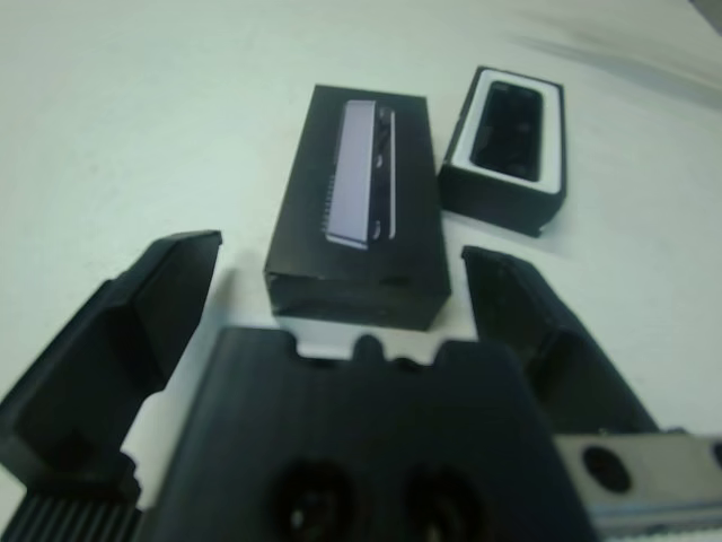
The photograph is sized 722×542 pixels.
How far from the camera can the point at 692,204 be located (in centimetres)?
16.7

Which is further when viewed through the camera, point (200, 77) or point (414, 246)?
point (200, 77)

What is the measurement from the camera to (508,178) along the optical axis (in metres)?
0.132

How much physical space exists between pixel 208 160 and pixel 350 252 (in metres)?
0.099

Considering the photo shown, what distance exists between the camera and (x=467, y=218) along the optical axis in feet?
0.488

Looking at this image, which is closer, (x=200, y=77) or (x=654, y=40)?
(x=200, y=77)

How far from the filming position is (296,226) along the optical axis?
0.110 meters

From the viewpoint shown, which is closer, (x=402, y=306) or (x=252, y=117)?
(x=402, y=306)

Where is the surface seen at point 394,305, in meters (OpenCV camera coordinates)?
(0.017, 0.011, 0.105)

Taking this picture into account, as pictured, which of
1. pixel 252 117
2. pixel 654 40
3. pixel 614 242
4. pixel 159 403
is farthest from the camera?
pixel 654 40

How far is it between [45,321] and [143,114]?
12.6cm

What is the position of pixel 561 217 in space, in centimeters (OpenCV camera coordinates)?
(10.2, -2.5, 15.4)

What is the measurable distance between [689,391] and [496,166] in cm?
10.4

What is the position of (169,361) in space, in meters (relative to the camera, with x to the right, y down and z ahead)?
(-0.043, 0.023, 0.084)

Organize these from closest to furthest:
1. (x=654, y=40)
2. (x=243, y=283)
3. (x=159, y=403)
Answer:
1. (x=159, y=403)
2. (x=243, y=283)
3. (x=654, y=40)

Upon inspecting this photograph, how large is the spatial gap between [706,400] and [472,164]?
116 mm

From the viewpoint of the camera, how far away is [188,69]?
21.2 cm

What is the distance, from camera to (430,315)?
10.7 centimetres

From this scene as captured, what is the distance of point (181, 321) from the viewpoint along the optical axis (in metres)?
0.090

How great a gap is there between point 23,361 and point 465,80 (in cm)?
27.1

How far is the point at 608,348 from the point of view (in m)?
0.116

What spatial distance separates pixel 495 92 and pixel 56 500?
0.221 meters

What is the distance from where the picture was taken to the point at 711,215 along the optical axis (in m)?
0.164
